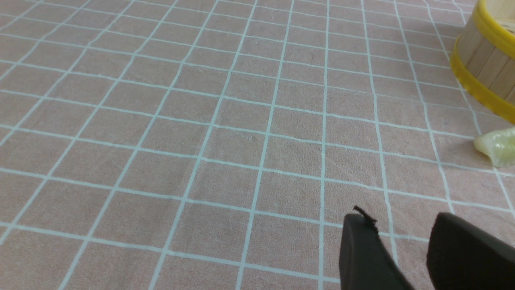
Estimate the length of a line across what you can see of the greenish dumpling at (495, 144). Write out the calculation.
True size ≈ 3.3 cm
Edge pixels: (493, 131), (501, 167)
Size in the image = √((501 - 493)² + (167 - 131)²) = 37 px
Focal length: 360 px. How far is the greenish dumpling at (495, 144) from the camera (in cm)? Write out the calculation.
Depth = focal length · true size / size in the image = 360 · 3.3 / 37 = 32.1 cm
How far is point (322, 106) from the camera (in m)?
0.352
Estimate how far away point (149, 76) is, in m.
0.350
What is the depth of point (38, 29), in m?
0.384
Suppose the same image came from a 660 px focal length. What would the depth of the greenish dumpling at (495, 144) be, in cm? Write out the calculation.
Depth = focal length · true size / size in the image = 660 · 3.3 / 37 = 58.9 cm
